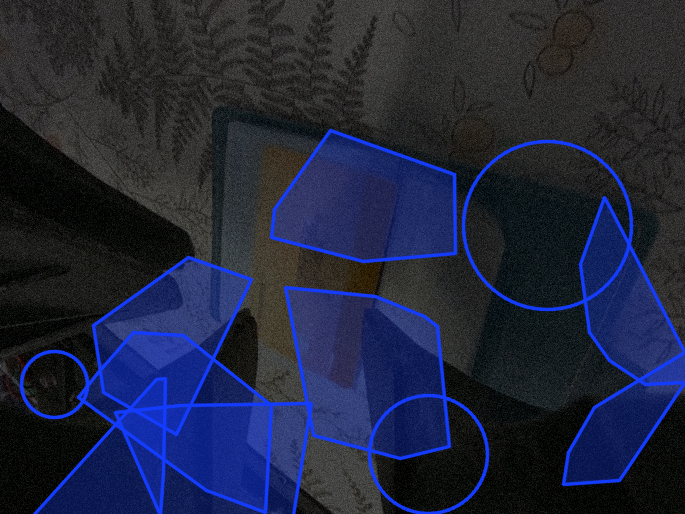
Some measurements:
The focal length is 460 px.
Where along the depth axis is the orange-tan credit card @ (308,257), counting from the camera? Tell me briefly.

Its depth is about 17.3 centimetres.

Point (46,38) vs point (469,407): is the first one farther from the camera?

Yes.

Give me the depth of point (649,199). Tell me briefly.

Depth: 13.0 centimetres.

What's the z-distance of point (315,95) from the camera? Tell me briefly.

The camera is 17.0 centimetres from point (315,95).

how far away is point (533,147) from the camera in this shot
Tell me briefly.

The depth is 14.0 centimetres.

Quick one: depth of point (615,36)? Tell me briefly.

About 12.3 centimetres.

